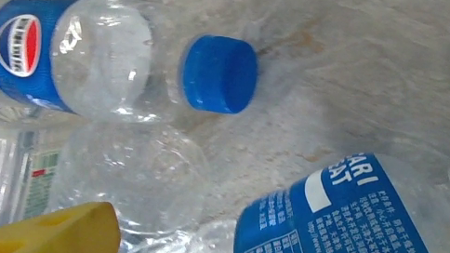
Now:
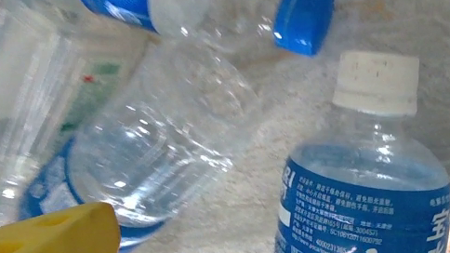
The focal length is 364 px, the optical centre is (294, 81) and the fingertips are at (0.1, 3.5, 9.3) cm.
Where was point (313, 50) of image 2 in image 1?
[233, 107]
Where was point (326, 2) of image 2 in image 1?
[236, 52]
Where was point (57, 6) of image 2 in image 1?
out of view
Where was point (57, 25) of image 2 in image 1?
out of view
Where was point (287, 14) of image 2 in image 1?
[193, 75]
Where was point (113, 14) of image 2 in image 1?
[38, 104]
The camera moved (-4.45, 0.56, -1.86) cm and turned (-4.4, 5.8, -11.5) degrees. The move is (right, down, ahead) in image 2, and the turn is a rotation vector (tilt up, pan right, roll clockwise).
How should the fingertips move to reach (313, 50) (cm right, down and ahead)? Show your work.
Match in image 1: (233, 107)
Lens distortion: small
With the camera's turn undone = (233, 107) rotated by (4.4, -5.8, 11.5) degrees = (193, 63)
Shift in x = 193 - 313 = -120 px
Pixels from centre = 193 - 294 = -101 px
Depth = (focal length × move right - pixels from centre × move ahead) / shift = (364 × (-4.45) - (-101) × (-1.86)) / (-120) = (-1619.8 - 187.86) / (-120) = -1807.66 / (-120) = 15.1 cm
Right of the camera = (x - centre x) × depth / focal length = (313 - 294) × 15.1 / 364 = 0.8 cm
Down from the camera = (y - centre y) × depth / focal length = (50 - 81) × 15.1 / 364 = -1.3 cm
Offset = (right, down, depth) - fingertips = (0.8, -1.3, 15.1) - (0.1, 3.5, 9.3) = (0.7, -4.8, 5.8) cm
Would closing now pinch that exact spot? no
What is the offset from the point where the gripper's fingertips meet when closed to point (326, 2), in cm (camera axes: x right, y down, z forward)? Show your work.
Match in image 1: (236, 52)
Lens distortion: small
With the camera's turn undone = (236, 52) rotated by (4.4, -5.8, 11.5) degrees = (207, 8)
Shift in x = 207 - 326 = -119 px
Pixels from centre = 207 - 294 = -87 px
Depth = (focal length × move right - pixels from centre × move ahead) / shift = (364 × (-4.45) - (-87) × (-1.86)) / (-119) = (-1619.8 - 161.82) / (-119) = -1781.62 / (-119) = 15.0 cm
Right of the camera = (x - centre x) × depth / focal length = (326 - 294) × 15.0 / 364 = 1.3 cm
Down from the camera = (y - centre y) × depth / focal length = (2 - 81) × 15.0 / 364 = -3.3 cm
Offset = (right, down, depth) - fingertips = (1.3, -3.3, 15.0) - (0.1, 3.5, 9.3) = (1.2, -6.8, 5.7) cm
Would closing now pinch that exact spot? no
